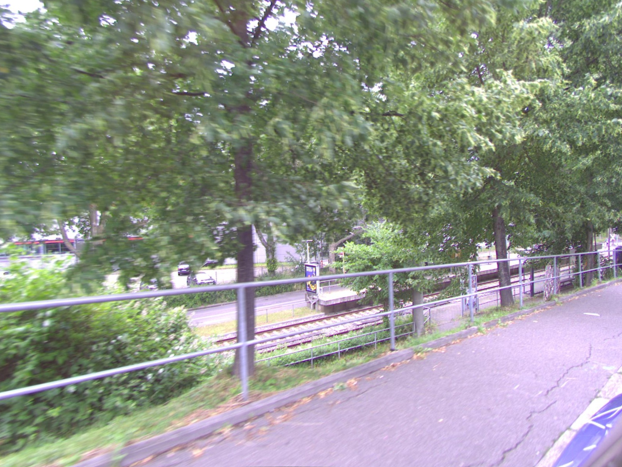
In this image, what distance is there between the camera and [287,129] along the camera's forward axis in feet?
8.43

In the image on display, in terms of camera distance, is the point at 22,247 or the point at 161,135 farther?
the point at 22,247

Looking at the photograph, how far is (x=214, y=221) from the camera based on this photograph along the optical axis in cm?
313

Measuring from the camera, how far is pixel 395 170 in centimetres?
491

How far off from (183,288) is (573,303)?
31961 mm

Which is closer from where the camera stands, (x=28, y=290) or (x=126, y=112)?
(x=126, y=112)

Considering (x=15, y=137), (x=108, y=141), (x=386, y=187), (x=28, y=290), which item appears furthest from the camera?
(x=28, y=290)

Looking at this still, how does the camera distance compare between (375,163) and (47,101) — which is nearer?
(47,101)

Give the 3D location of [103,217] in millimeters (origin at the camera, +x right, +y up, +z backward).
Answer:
(-1602, 118, -2895)

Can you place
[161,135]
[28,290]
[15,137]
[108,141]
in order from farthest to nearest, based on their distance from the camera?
[28,290]
[161,135]
[108,141]
[15,137]

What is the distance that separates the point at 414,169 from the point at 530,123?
3.08 meters

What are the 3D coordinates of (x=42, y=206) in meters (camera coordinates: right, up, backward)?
(-1.80, 0.17, -2.50)

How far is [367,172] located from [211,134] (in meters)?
3.49

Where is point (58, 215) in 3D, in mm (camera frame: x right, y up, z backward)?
(-1678, 116, -2483)

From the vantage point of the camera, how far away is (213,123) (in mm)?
2362

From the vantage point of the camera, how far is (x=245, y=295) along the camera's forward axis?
33.5 m

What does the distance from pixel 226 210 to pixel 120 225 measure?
2.91ft

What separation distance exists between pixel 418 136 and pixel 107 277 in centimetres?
316

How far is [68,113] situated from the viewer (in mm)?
2617

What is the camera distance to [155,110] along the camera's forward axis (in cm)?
274

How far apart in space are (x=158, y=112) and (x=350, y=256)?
55.2 ft

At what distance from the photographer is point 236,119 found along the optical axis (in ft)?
8.65

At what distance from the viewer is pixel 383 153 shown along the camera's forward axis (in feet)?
17.1
